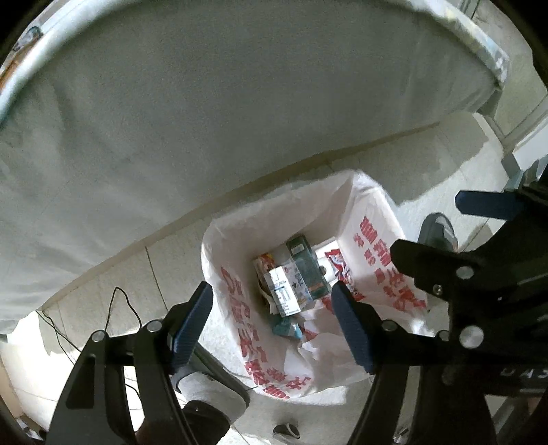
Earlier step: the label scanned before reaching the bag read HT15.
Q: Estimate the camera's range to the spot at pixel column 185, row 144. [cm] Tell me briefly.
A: It's roughly 13.8 centimeters from the lens.
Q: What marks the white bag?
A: The white bag has red printed markings on it.
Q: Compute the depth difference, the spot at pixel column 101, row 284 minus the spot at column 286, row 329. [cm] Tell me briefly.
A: By about 9.4 centimeters.
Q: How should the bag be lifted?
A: Grip it gently by its rim and keep it upright so the items inside don't spill out.
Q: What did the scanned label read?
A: The label scanned earlier read HT15.
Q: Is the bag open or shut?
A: Wide open
